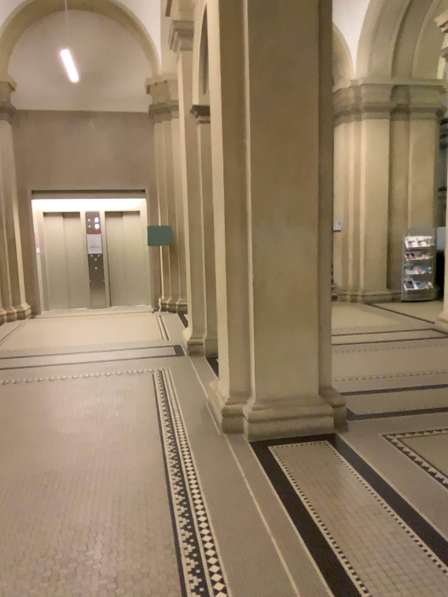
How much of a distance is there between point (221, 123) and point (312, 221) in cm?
107

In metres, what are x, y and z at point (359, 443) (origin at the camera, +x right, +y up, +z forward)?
(1.04, -1.15, 3.73)

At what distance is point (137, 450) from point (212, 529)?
118cm

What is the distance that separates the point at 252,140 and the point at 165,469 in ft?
8.13

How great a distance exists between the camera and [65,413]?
4.49m

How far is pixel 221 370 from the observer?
4.16m

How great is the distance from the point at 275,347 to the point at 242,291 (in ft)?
1.70

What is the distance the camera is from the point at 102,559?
2482 mm

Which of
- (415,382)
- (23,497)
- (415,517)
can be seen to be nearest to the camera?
(415,517)

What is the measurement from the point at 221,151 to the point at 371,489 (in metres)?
2.68

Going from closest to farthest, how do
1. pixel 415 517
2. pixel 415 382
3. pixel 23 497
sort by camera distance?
pixel 415 517
pixel 23 497
pixel 415 382

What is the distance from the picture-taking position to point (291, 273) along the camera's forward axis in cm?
387

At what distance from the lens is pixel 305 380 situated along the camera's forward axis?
402 centimetres

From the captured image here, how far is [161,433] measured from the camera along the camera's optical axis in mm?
3992

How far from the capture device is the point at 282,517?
9.16 ft

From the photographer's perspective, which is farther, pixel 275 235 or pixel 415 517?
pixel 275 235

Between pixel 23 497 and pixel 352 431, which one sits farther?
pixel 352 431

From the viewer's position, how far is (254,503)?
2.94 meters

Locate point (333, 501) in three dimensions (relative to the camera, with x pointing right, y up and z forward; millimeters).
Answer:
(663, -1255, 2938)

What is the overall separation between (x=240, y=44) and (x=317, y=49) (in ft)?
1.91

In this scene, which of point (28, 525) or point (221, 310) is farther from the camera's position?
point (221, 310)

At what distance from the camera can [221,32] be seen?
3.81 meters

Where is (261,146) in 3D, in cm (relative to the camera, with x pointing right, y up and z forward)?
(29, 110, 372)
